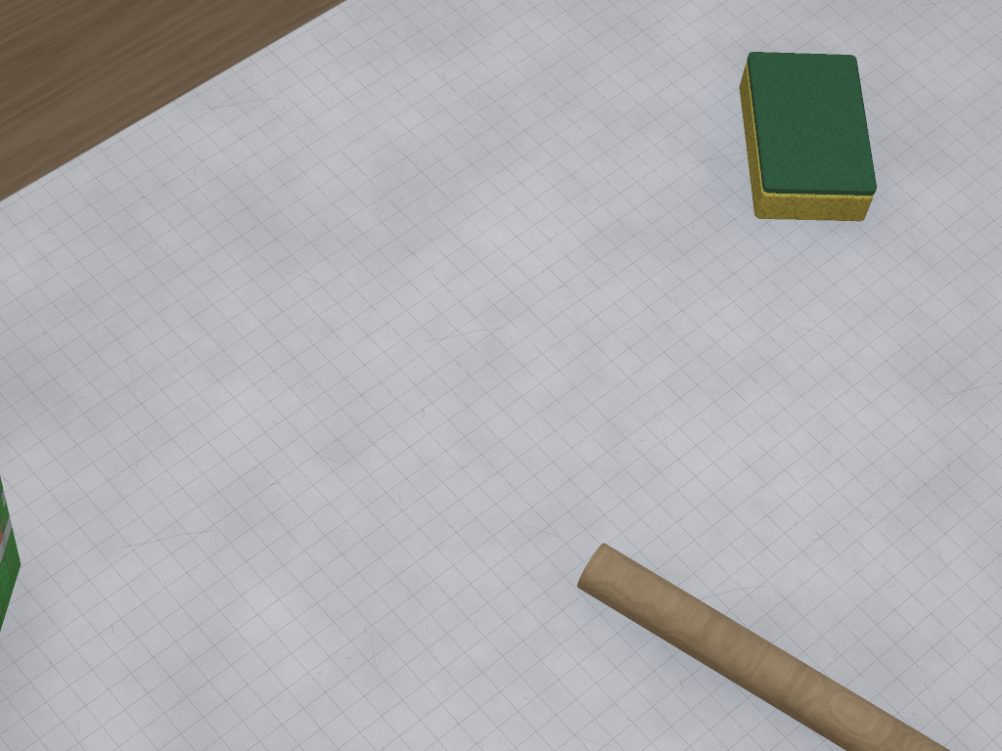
(1) Find the depth of the sponge at (806, 137).
Solution: 114.5 cm
(2) From the camera, how far is the spot at (772, 145)?
Solution: 114.0 cm
(3) Is the spot at (807, 695) at a shallower depth than the spot at (832, 293)?
Solution: Yes
